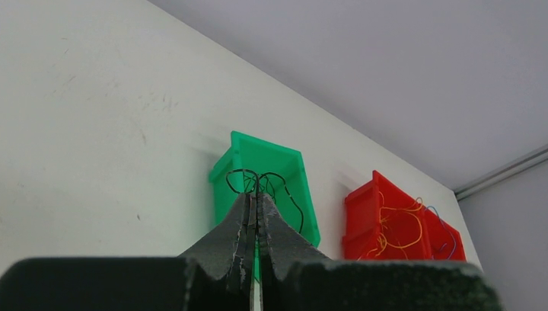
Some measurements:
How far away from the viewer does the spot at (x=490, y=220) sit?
about 36.3 in

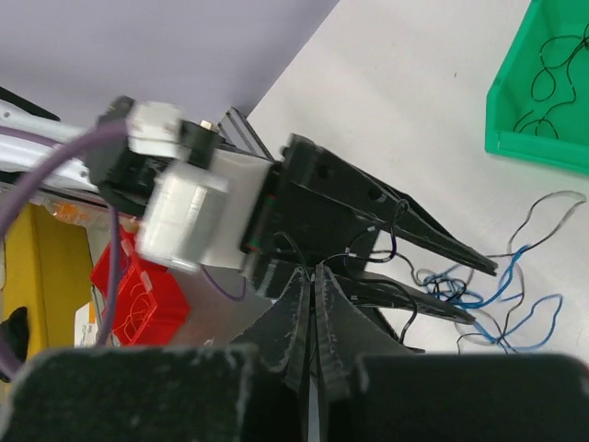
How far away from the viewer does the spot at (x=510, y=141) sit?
about 15.7 in

